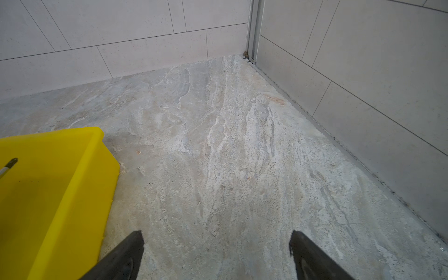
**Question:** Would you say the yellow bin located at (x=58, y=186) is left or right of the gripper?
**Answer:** left

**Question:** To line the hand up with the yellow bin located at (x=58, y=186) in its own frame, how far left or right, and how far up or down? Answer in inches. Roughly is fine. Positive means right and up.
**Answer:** -10, -3

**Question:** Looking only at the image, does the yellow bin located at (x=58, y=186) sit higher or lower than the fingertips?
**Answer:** higher

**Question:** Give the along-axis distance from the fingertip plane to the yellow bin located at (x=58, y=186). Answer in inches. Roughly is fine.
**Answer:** 5

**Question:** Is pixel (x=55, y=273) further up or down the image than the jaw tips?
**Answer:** down

